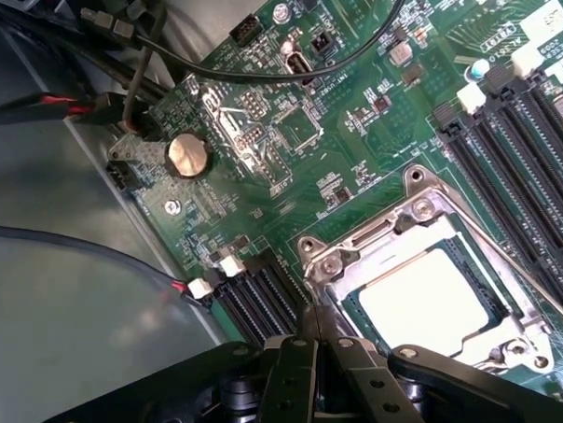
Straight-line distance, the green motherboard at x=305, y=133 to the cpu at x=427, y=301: 89 mm.
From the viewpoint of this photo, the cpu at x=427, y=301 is 152 mm away.
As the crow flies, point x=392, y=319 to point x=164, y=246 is 117 mm.
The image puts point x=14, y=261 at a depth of 121 mm.
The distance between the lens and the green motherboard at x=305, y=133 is 163 mm.
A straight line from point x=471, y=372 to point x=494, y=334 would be 69 mm long.
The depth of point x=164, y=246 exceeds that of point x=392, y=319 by 32 mm.
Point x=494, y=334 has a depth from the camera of 148 mm.
